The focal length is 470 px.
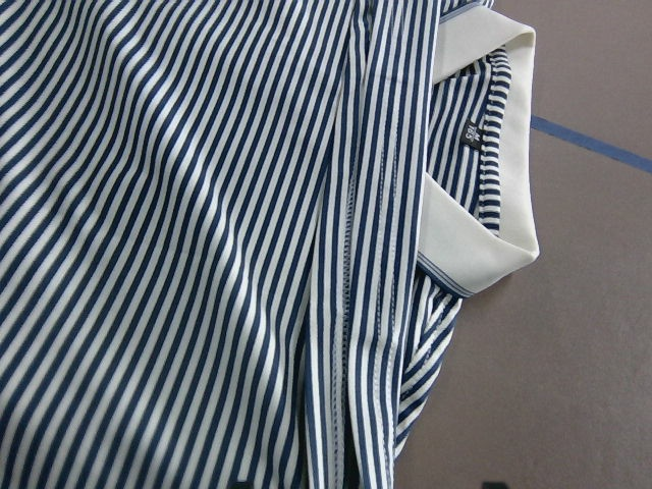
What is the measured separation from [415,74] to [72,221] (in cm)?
19.2

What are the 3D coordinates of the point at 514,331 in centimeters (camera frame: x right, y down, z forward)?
(9.3, 4.4, 23.3)

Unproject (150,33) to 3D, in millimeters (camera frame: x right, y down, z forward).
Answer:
(-94, -112, 251)

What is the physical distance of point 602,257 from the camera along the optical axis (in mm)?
261

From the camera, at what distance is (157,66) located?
0.797 ft

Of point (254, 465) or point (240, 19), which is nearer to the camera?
point (254, 465)

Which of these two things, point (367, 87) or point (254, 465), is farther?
point (367, 87)

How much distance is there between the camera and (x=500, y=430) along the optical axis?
21.3 cm

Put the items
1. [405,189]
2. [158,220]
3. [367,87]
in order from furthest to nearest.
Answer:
[367,87] → [405,189] → [158,220]

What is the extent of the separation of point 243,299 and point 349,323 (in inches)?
1.89

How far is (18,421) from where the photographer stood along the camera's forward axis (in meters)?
0.174

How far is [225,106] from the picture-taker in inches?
9.66

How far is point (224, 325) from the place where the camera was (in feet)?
0.652

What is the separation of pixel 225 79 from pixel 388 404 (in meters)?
0.182

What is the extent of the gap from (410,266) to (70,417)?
6.04 inches

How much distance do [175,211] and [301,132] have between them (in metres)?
0.078

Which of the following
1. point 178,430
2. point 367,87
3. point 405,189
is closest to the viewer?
point 178,430

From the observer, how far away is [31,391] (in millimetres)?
177

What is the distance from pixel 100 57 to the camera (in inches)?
9.27

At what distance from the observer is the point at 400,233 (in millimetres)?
229

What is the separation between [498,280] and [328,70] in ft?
0.485

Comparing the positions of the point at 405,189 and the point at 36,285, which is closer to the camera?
the point at 36,285

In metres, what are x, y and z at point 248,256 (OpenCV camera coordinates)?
(-0.037, 0.006, 0.218)
